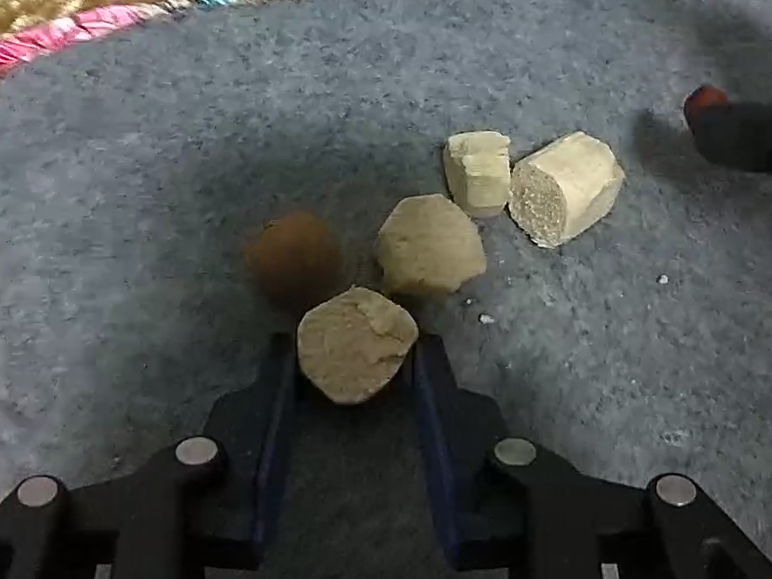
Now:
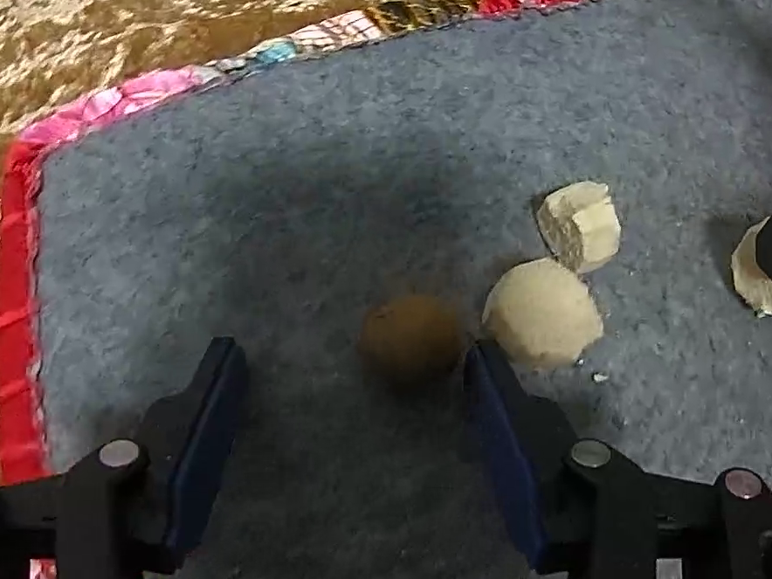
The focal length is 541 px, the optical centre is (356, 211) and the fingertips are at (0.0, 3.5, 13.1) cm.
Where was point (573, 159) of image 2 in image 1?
[486, 114]
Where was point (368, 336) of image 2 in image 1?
[256, 248]
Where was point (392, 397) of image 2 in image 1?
[274, 307]
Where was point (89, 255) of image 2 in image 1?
[23, 160]
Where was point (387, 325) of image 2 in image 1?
[271, 238]
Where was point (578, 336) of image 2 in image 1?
[460, 269]
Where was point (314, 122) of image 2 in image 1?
[242, 59]
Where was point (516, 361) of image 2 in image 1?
[397, 286]
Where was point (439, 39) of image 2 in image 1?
out of view
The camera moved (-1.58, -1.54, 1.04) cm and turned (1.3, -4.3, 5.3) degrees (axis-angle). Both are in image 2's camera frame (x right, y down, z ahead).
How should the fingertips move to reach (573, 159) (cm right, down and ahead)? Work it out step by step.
Same point in image 1: (486, 114)
Lens distortion: too large to triangulate
Depth by eye ≈ 15.5 cm
Right of the camera ≈ 6.6 cm
Down from the camera ≈ -1.6 cm
Offset = (right, down, depth) − fingertips = (6.6, -1.6, 15.5) − (0.0, 3.5, 13.1) = (6.6, -5.1, 2.4) cm
Would the fingertips close on that exact spot? no
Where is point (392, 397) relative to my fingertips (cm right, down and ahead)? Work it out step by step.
Same point in image 1: (274, 307)
Lens distortion: too large to triangulate
Depth by eye ≈ 12.2 cm
Right of the camera ≈ 0.9 cm
Down from the camera ≈ 4.4 cm
Offset = (right, down, depth) − fingertips = (0.9, 4.4, 12.2) − (0.0, 3.5, 13.1) = (0.9, 0.9, -0.9) cm
Would the fingertips close on that exact spot? yes
